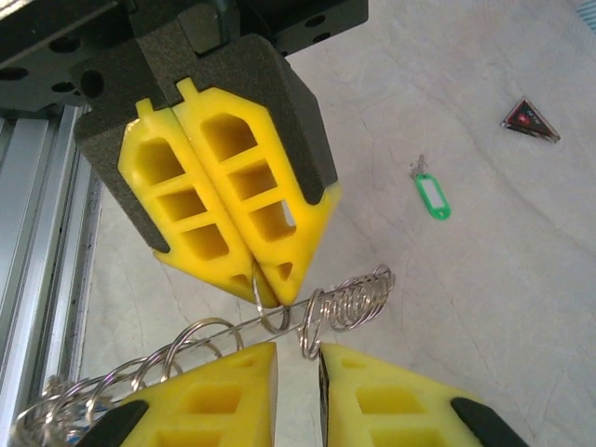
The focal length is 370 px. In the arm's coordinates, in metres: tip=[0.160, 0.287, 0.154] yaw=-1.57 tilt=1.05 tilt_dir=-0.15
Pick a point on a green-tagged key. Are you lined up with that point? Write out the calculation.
Green-tagged key: pixel (429, 188)
Spot straight below the gripper: (238, 416)
Offset right in the image: about 0.157 m
Offset up in the image: about 0.185 m
Image right, in the arm's axes = (cos(yaw), sin(yaw)) = (cos(-1.57), sin(-1.57)) = (0.001, -1.000)
Image up, in the arm's axes = (-sin(yaw), cos(yaw)) = (1.000, 0.001)
Move = offset right * image right + offset up * image up = 0.157 * (0.001, -1.000) + 0.185 * (1.000, 0.001) = (0.185, -0.157) m
Goal = tip + move = (0.160, 0.287) + (0.185, -0.157) = (0.345, 0.130) m
Length of the move = sqrt(0.185^2 + (-0.157)^2) = 0.243 m
Lined up (within 0.02 m)? 0.243 >= 0.02, so no
